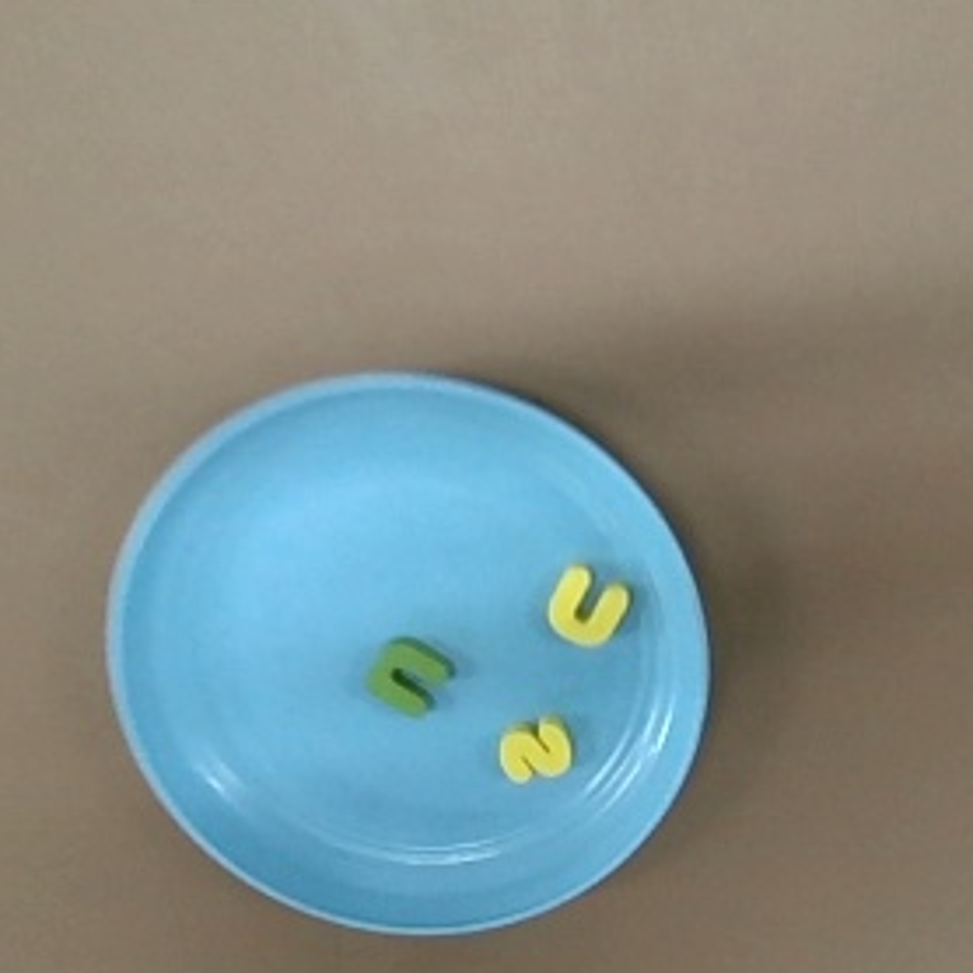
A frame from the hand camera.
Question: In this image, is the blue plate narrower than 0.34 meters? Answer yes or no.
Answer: yes

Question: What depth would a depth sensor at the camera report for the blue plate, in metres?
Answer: approximately 0.447 meters

